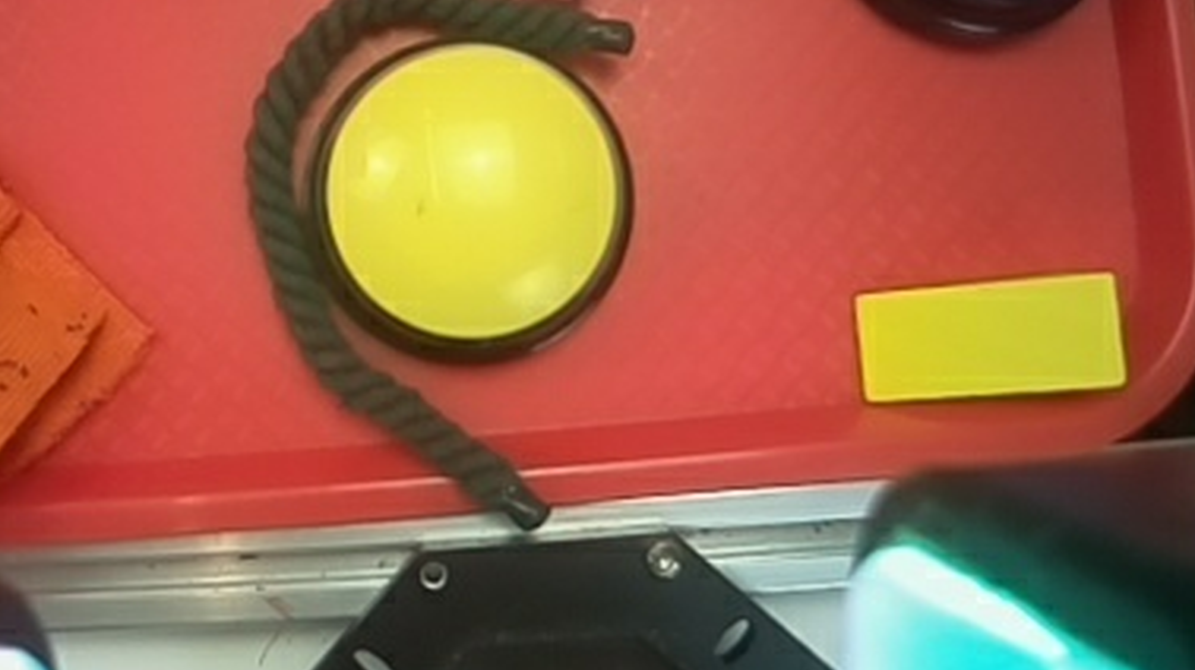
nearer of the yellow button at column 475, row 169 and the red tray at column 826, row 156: The yellow button.
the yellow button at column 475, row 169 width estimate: 0.07 meters.
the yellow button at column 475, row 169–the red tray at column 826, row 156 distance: 0.11 meters.
